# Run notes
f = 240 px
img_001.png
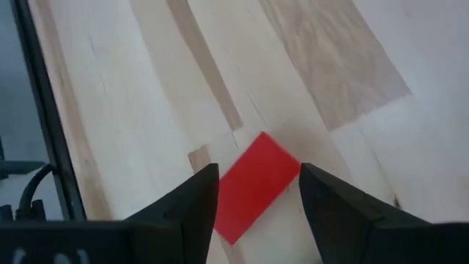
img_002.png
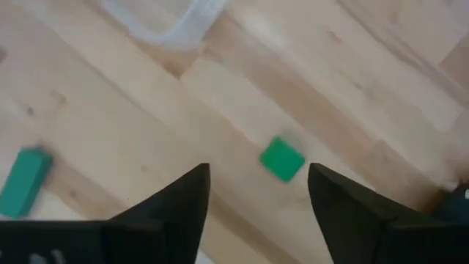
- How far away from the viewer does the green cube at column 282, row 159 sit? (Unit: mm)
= 221
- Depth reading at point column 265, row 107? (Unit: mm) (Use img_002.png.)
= 232
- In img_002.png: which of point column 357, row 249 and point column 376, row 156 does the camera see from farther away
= point column 376, row 156
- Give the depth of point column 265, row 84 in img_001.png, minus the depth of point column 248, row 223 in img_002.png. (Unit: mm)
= -103
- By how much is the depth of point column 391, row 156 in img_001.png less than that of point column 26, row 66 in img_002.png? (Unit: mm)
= 114
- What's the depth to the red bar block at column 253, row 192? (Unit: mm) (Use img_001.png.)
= 118
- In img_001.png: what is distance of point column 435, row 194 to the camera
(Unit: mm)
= 110
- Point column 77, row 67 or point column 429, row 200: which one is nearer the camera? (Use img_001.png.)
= point column 429, row 200
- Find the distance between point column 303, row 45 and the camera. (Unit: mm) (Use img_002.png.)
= 227
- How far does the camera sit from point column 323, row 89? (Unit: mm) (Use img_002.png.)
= 230
